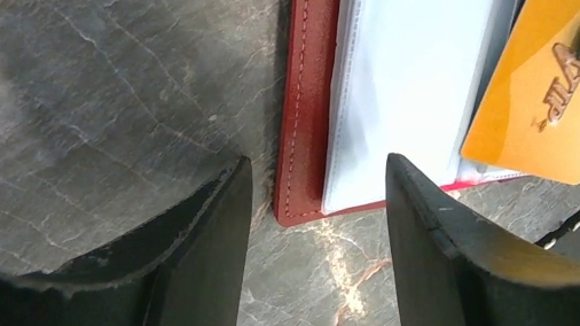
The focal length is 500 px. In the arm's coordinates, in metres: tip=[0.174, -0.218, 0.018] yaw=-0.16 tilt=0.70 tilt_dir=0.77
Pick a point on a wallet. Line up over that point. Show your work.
Wallet: at (303, 146)
Going straight down, the gripper lands at: (305, 157)
Gap right in the picture ≈ -0.001 m
Gap up in the picture ≈ 0.005 m
Picture right, in the arm's axes = (cos(yaw), sin(yaw)) = (cos(-0.16), sin(-0.16)) = (0.987, -0.159)
Picture up, in the arm's axes = (-sin(yaw), cos(yaw)) = (0.159, 0.987)
Move = gap right * picture right + gap up * picture up = -0.001 * (0.987, -0.159) + 0.005 * (0.159, 0.987) = (0.000, 0.005) m
Target = tip + move = (0.174, -0.218) + (0.000, 0.005) = (0.174, -0.213) m
Distance to move = sqrt(0.000^2 + 0.005^2) = 0.005 m
Already lined up (within 0.02 m)? 0.005 < 0.02, so yes
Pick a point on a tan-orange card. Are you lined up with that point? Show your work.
Tan-orange card: at (553, 102)
Going straight down, the gripper lands at: (305, 157)
Gap right in the picture ≈ 0.092 m
Gap up in the picture ≈ 0.008 m
Picture right, in the arm's axes = (cos(yaw), sin(yaw)) = (cos(-0.16), sin(-0.16)) = (0.987, -0.159)
Picture up, in the arm's axes = (-sin(yaw), cos(yaw)) = (0.159, 0.987)
Move = gap right * picture right + gap up * picture up = 0.092 * (0.987, -0.159) + 0.008 * (0.159, 0.987) = (0.092, -0.007) m
Target = tip + move = (0.174, -0.218) + (0.092, -0.007) = (0.266, -0.225) m
Distance to move = sqrt(0.092^2 + (-0.007)^2) = 0.092 m
Lined up (within 0.02 m)? 0.092 >= 0.02, so no
